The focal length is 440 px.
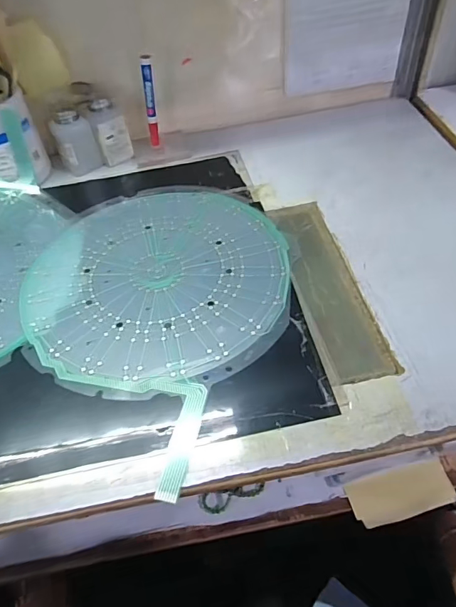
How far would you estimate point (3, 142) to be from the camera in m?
0.650

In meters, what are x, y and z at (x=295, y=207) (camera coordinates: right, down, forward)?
(0.098, -0.140, 0.652)

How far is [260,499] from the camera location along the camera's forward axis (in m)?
0.570

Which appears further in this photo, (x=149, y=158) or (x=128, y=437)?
(x=149, y=158)

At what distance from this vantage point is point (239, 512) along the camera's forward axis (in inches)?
22.15

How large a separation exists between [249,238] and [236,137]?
0.268 meters

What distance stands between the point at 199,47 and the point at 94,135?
218 millimetres

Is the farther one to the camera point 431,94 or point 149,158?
point 431,94

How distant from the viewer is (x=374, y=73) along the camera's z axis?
79.5 cm

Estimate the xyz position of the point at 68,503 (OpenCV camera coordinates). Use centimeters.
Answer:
(-14.3, 18.1, 38.7)

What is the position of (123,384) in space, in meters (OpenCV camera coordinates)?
(-0.112, 0.087, 0.465)

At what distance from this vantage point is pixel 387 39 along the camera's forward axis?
2.466ft

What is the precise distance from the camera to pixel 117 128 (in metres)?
0.717

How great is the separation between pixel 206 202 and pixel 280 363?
0.303 metres

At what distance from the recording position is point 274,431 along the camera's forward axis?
42.2cm

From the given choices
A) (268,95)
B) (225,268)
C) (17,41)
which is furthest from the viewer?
(268,95)

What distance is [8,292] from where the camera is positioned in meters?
0.572

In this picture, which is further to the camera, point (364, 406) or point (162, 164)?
point (162, 164)

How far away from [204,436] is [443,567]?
0.341m

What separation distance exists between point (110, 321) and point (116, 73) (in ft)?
1.384

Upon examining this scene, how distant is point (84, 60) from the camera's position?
2.253ft

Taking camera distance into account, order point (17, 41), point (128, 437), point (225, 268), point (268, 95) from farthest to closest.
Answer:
point (268, 95)
point (17, 41)
point (225, 268)
point (128, 437)

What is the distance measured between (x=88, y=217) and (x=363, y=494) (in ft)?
1.799
